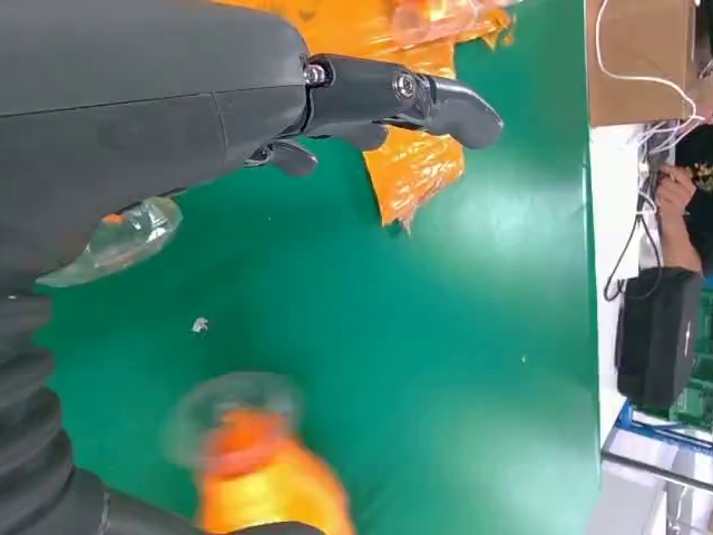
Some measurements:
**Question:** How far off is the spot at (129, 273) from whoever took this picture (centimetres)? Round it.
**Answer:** 25 cm

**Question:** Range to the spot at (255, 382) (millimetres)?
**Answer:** 312 mm

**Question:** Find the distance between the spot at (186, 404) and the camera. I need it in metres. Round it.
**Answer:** 0.28 m

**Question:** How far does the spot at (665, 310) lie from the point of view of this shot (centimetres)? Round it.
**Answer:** 86 cm

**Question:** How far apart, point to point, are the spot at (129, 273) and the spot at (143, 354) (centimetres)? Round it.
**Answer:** 4 cm

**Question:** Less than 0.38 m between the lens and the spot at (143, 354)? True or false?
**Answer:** true

